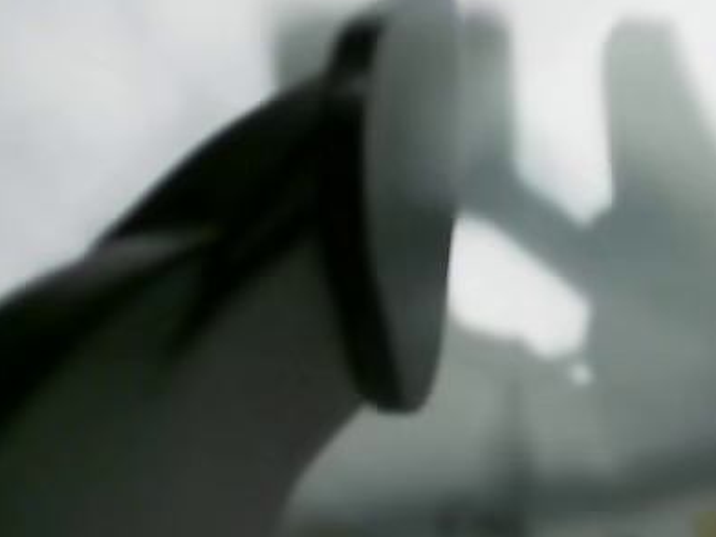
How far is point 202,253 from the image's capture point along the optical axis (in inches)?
3.12

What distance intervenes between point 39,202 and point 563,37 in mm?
117

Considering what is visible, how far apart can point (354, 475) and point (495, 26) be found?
3.60 inches

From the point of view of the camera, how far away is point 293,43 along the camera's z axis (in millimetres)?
220

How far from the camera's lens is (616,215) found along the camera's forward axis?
0.19 m

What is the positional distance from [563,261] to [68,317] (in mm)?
130

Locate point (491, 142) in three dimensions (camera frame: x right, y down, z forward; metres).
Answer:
(0.027, -0.025, 0.199)

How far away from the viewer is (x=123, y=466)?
72mm

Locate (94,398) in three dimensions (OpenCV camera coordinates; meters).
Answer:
(-0.015, 0.008, 0.069)

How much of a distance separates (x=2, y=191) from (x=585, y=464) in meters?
0.14

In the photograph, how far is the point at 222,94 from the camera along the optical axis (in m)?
0.22

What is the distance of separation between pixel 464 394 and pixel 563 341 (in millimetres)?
21

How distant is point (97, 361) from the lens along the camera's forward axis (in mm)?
70

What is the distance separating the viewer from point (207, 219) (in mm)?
83

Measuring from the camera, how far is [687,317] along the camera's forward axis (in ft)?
0.58

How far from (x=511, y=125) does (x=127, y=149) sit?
0.08 m

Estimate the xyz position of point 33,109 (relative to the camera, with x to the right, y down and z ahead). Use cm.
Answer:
(-6.8, -3.6, 24.2)

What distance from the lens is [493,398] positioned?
0.19m
